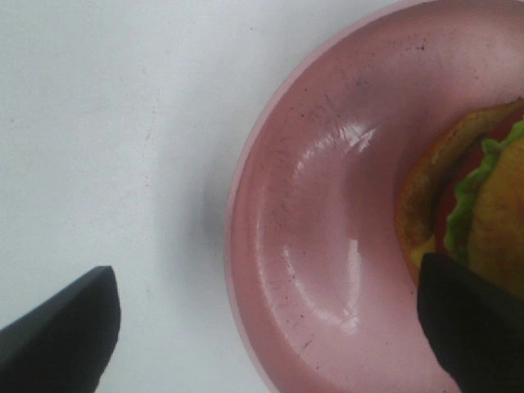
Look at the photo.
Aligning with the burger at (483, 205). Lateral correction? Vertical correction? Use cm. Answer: right 7.0, up 1.8
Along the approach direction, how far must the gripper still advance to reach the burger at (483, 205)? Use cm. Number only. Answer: 1.6
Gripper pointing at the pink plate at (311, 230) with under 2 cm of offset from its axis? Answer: No
